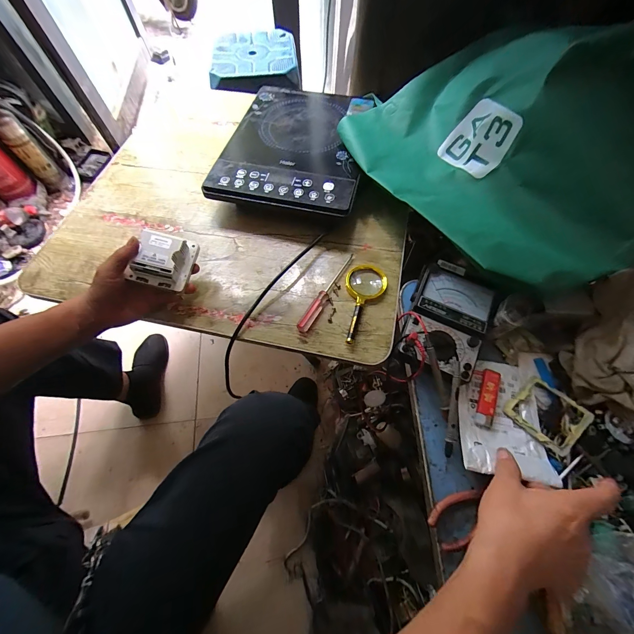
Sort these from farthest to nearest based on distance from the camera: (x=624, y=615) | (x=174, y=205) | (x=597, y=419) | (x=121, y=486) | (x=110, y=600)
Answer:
(x=121, y=486)
(x=174, y=205)
(x=597, y=419)
(x=110, y=600)
(x=624, y=615)

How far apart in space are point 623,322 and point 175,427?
1.020m

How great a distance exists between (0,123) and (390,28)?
51.96 inches

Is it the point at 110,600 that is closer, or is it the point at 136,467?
the point at 110,600

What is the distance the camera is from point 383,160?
542 mm

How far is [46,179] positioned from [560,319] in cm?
174.3

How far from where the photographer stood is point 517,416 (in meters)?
0.409

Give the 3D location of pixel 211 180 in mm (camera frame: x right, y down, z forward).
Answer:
(-195, -253, 540)

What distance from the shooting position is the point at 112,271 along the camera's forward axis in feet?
1.341

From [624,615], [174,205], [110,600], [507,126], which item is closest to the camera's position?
[624,615]

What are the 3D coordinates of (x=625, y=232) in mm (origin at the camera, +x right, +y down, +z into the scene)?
(431, -118, 407)

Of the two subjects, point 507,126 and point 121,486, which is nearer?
point 507,126

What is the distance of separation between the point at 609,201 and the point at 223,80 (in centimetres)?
93.0

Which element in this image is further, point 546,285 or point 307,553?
point 307,553

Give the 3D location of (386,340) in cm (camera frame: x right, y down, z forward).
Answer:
(10.9, 3.7, 46.2)

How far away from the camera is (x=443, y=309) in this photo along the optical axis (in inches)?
17.51

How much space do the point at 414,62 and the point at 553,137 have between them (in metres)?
0.711

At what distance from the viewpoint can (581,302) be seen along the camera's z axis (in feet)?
1.402

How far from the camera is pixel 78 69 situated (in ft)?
3.602

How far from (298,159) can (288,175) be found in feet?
0.163

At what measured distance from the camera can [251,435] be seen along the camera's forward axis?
0.369m

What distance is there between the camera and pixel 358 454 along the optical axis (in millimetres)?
732

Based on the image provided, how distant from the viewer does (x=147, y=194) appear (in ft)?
2.038
